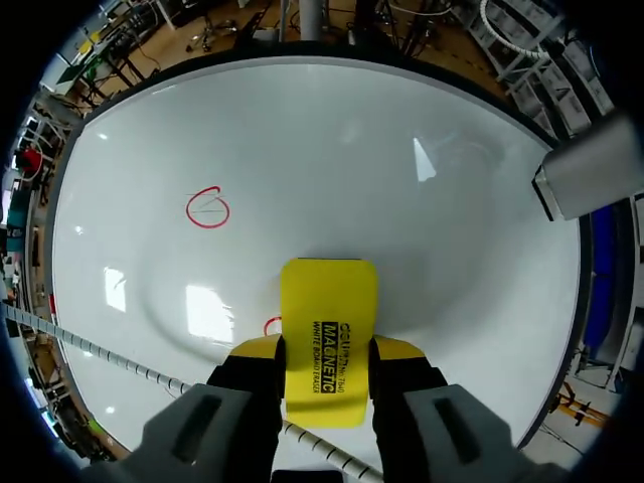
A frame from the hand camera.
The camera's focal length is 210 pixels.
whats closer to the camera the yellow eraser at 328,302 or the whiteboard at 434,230 The yellow eraser.
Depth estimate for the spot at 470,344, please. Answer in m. 0.133 m.
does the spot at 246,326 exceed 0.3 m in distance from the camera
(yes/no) No.
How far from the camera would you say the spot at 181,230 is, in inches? 5.1 in.
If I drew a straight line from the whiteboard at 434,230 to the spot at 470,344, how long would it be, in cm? 10.2 cm.
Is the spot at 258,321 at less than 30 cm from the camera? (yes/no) Yes.
